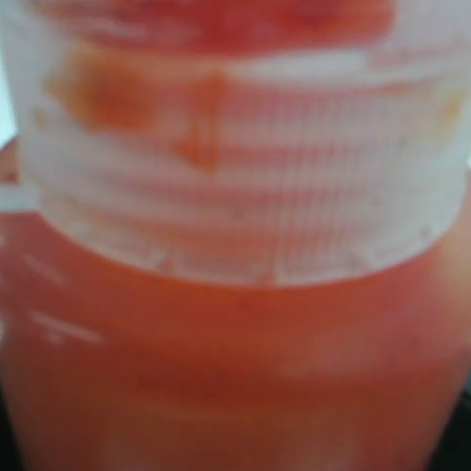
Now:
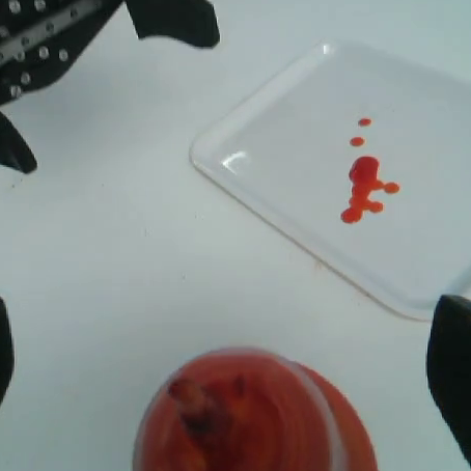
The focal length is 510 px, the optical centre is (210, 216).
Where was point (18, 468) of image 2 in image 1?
out of view
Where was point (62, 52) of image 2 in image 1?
out of view
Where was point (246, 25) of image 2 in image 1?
out of view
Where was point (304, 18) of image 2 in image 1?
out of view
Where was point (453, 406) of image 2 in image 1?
on the gripper
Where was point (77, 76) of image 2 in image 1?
out of view
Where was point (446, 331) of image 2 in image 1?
on the gripper
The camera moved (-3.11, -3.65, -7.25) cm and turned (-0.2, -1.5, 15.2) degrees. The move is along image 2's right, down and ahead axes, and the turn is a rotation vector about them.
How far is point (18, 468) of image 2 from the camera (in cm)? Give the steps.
In image 1: out of view, so can't triangulate
Depth ~ 32.1 cm
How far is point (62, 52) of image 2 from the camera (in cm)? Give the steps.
In image 1: out of view, so can't triangulate
Depth ~ 27.8 cm
